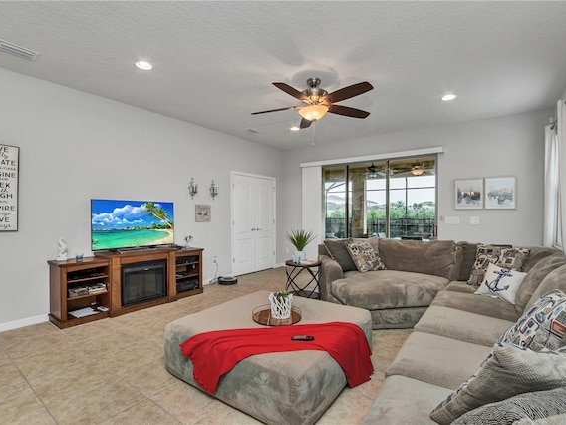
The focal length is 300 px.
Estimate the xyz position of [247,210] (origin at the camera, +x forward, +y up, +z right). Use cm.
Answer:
(635, 5, -75)

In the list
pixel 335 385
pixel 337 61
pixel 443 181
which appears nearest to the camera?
pixel 335 385

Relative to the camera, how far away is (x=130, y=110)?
14.4ft

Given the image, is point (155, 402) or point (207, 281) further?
point (207, 281)

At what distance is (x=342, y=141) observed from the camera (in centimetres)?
637

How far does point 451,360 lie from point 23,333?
13.3 ft

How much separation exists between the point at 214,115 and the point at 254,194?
2.15m

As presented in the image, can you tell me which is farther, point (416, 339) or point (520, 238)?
point (520, 238)

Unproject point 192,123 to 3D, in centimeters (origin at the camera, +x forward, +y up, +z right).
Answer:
(522, 155, -157)

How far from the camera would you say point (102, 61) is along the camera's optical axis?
3095 millimetres

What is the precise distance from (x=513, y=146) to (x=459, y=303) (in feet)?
11.3

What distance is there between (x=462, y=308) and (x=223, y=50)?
126 inches

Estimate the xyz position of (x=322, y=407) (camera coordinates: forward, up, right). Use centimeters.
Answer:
(180, -119, 24)

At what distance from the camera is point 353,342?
6.92 feet

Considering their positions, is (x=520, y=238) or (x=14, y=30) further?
(x=520, y=238)

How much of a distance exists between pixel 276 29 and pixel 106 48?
165cm

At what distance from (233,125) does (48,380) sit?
13.8 feet

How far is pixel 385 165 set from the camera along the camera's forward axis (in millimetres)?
5960

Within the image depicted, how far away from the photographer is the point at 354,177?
6.40 meters

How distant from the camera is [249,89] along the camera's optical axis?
12.3ft

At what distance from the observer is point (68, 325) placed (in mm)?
3367

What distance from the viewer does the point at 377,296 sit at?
3.25m

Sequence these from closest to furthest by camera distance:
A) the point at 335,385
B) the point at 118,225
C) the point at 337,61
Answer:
the point at 335,385, the point at 337,61, the point at 118,225
